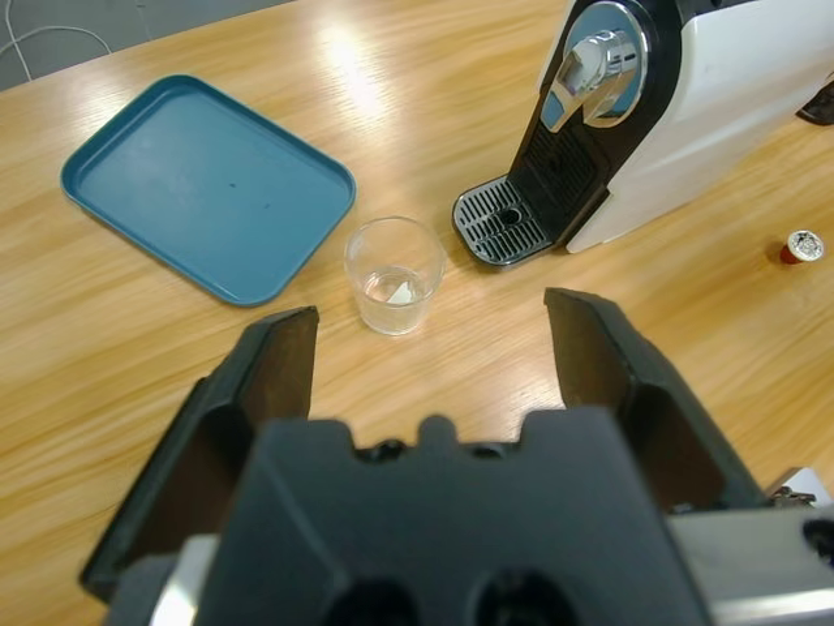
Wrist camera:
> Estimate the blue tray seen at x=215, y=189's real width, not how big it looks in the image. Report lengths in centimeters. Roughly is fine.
about 24 cm
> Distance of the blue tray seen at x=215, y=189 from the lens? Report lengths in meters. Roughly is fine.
about 0.37 m
